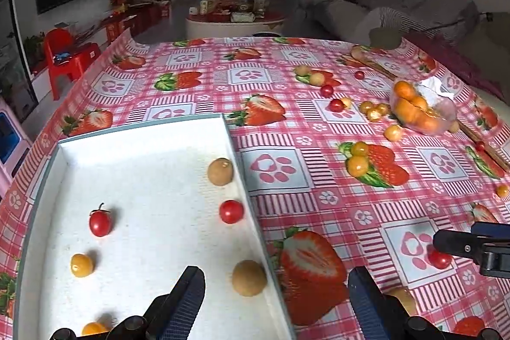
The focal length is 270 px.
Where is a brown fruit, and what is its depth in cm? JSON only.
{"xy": [219, 172], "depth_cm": 24.3}
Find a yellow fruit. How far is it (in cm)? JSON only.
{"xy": [80, 263], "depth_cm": 16.7}
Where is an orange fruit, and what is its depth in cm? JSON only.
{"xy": [406, 111], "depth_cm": 35.2}
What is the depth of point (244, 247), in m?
0.217
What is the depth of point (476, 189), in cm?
30.6
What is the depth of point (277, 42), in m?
0.586
